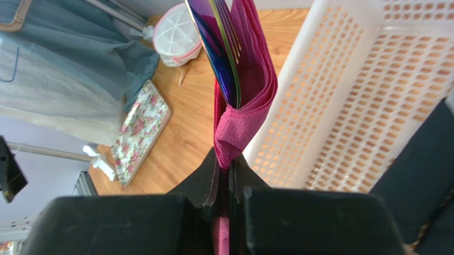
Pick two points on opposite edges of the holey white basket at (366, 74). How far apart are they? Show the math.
Real size ≈ 17.4 cm
Opposite edges: (287, 59), (423, 121)
Size in the image = √((423 − 287)² + (121 − 59)²) = 149 px
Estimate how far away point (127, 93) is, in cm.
86.0
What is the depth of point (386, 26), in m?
0.31
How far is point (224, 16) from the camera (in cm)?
9.1
